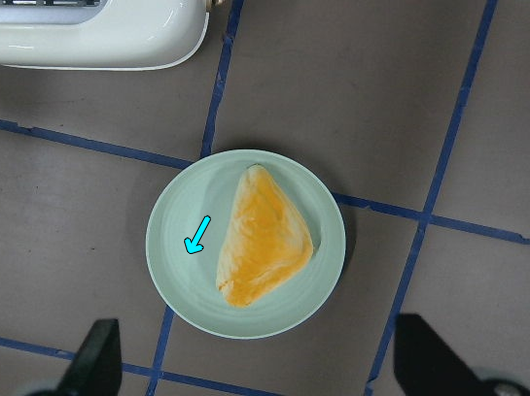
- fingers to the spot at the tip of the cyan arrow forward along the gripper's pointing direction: 29.3 centimetres.
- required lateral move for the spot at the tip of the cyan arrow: Left.
